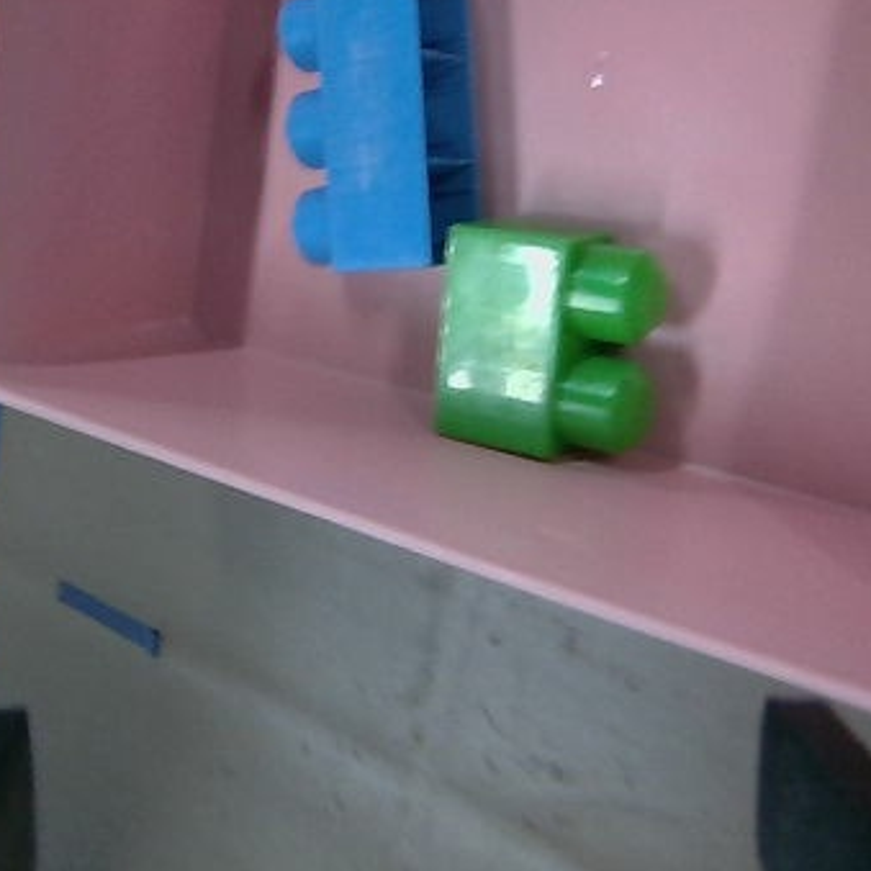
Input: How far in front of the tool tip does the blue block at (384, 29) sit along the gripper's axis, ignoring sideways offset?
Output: Approximately 207 mm.
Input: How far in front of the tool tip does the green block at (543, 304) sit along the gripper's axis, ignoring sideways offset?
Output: Approximately 176 mm.
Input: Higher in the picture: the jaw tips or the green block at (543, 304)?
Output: The green block at (543, 304).
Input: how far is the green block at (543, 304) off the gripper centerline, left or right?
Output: 55 mm to the right.
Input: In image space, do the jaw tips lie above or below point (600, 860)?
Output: Above.
